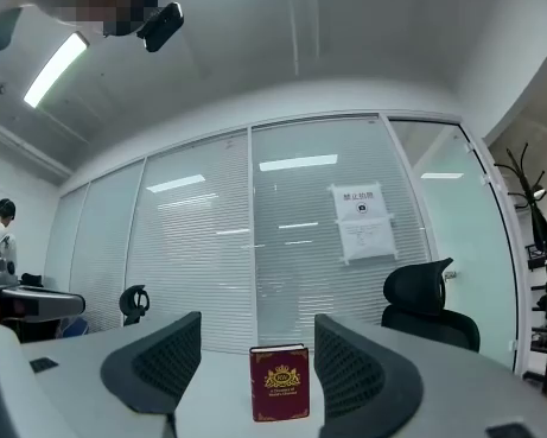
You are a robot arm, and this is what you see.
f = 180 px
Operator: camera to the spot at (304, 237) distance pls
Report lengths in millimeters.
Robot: The depth is 1026 mm.
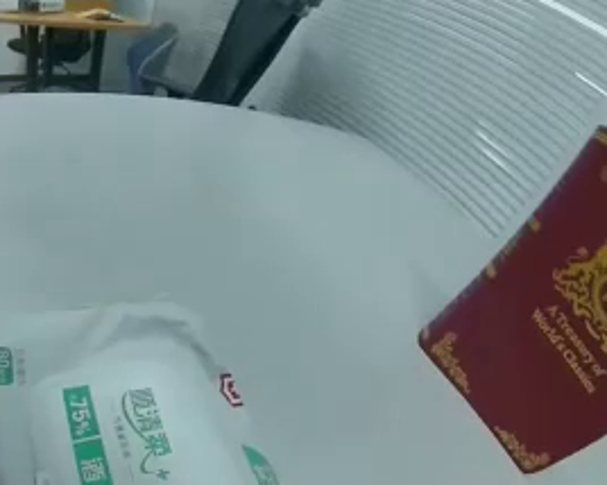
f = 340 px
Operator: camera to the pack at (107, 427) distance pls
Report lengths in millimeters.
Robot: The depth is 87 mm.
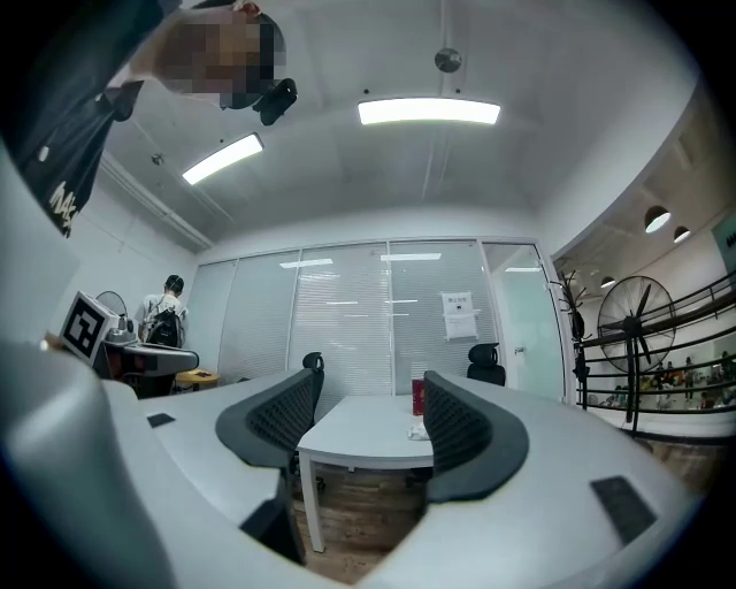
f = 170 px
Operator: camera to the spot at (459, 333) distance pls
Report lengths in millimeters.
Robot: The depth is 1524 mm.
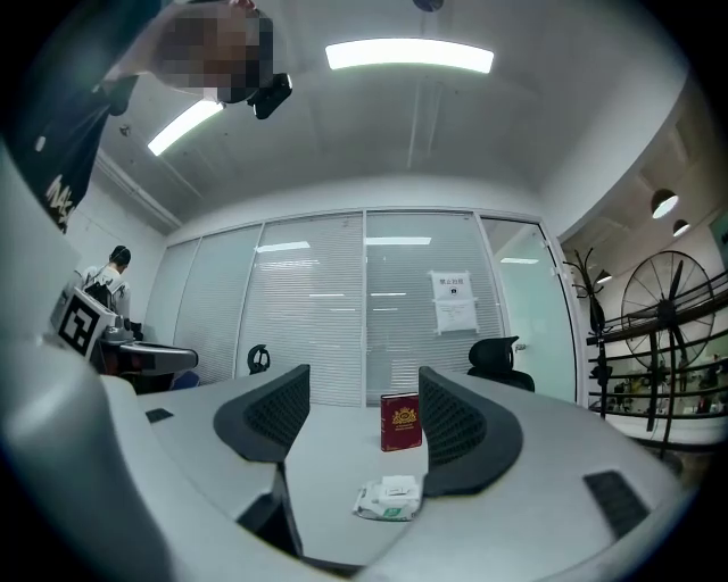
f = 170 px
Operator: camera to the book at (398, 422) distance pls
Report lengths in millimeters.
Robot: The depth is 537 mm.
